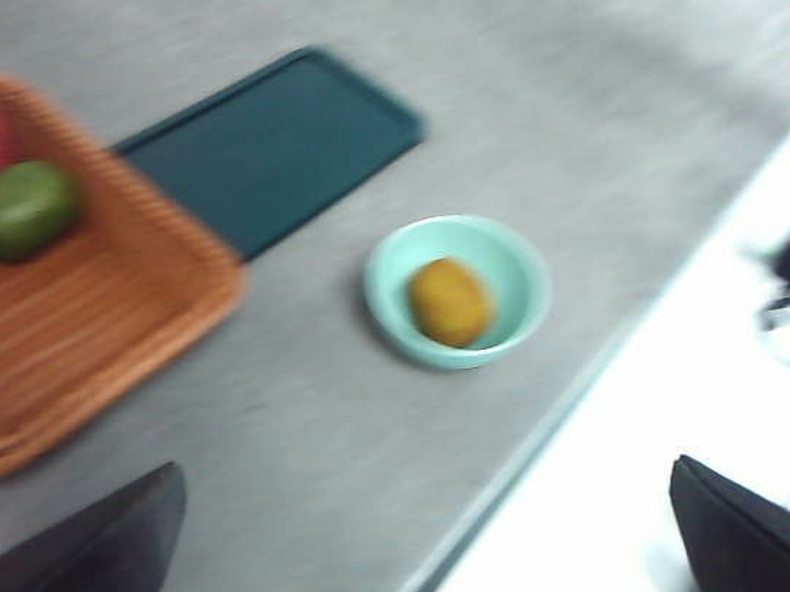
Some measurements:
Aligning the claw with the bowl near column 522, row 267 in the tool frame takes 6.7 cm right and 6.6 cm down.
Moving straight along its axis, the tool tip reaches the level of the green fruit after 32.6 cm.
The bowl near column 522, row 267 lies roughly 38.3 cm from the fingertips.
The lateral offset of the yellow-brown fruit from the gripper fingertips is 1.2 cm right.
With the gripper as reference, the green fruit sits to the left.
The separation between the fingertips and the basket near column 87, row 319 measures 39.8 cm.
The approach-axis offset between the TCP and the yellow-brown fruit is 32.6 cm.
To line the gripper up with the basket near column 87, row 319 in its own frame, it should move 23.2 cm left and 8.6 cm down.
